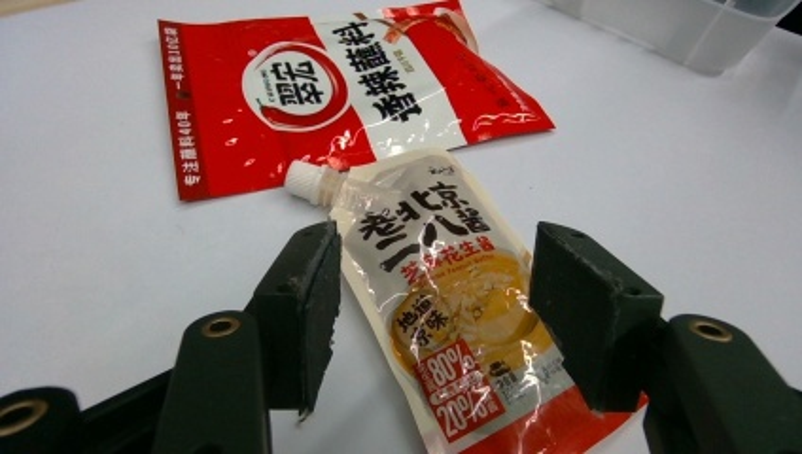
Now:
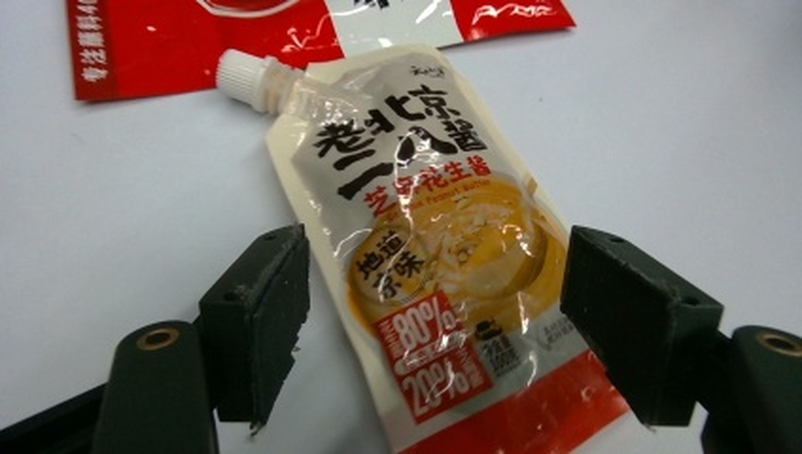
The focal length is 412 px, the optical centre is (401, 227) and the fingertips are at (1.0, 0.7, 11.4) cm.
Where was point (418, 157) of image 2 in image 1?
[440, 239]
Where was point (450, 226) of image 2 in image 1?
[466, 290]
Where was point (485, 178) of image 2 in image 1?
[490, 253]
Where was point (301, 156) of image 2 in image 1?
[350, 238]
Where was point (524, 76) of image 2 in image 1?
[517, 169]
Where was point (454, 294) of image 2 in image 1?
[472, 342]
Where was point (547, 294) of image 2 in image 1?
[542, 341]
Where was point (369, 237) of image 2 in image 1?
[406, 300]
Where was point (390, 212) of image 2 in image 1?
[421, 281]
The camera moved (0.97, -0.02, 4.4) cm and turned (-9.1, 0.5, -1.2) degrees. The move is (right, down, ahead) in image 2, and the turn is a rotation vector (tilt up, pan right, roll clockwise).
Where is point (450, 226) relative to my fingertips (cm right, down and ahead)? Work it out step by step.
Same point in image 1: (466, 290)
Lens distortion: small
Corrected for the turn = (466, 290) rotated by (9.1, -0.5, 1.2) degrees = (461, 225)
Parallax in x = 461 − 450 = 11 px
Pixels from centre = 461 − 401 = 60 px
Depth = (focal length × move right − pixels from centre × move ahead) ÷ parallax = (412 × 0.97 − 60 × 4.4) ÷ 11 = (399.64 − 264) ÷ 11 = 135.64 ÷ 11 = 12.3 cm
Right of the camera = (x − centre x) × depth ÷ focal length = (450 − 401) × 12.3 ÷ 412 = 1.5 cm
Down from the camera = (y − centre y) × depth ÷ focal length = (226 − 227) × 12.3 ÷ 412 = 0.0 cm
Offset = (right, down, depth) − fingertips = (1.5, 0.0, 12.3) − (1.0, 0.7, 11.4) = (0.5, -0.7, 0.9) cm
Between the fingers? maybe
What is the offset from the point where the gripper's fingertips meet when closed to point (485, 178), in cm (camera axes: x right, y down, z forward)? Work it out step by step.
Same point in image 1: (490, 253)
Lens distortion: small
Corrected for the turn = (490, 253) rotated by (9.1, -0.5, 1.2) degrees = (487, 189)
Parallax in y = 189 − 178 = 11 px
Pixels from centre = 189 − 227 = -38 px
Depth = (focal length × move down − pixels from centre × move ahead) ÷ parallax = (412 × (-0.02) − (-38) × 4.4) ÷ 11 = (-8.24 − (-167.2)) ÷ 11 = 158.96 ÷ 11 = 14.5 cm
Right of the camera = (x − centre x) × depth ÷ focal length = (485 − 401) × 14.5 ÷ 412 = 3.0 cm
Down from the camera = (y − centre y) × depth ÷ focal length = (178 − 227) × 14.5 ÷ 412 = -1.7 cm
Offset = (right, down, depth) − fingertips = (3.0, -1.7, 14.5) − (1.0, 0.7, 11.4) = (2.0, -2.4, 3.1) cm
Between the fingers? no
